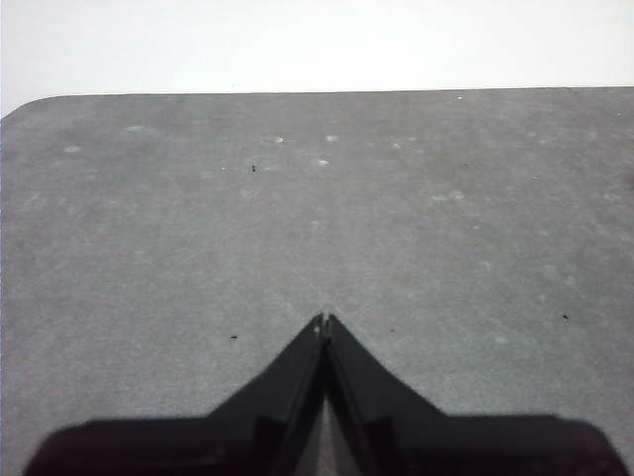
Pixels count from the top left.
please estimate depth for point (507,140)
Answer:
~0.563 m
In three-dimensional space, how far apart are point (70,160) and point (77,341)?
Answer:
~0.293 m
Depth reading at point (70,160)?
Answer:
~0.496 m
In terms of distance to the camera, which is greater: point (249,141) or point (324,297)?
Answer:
point (249,141)
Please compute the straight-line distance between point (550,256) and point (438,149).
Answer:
~0.220 m
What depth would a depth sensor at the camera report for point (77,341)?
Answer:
~0.278 m
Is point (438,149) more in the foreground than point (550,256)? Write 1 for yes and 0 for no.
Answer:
0
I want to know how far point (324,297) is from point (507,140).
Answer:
~0.375 m
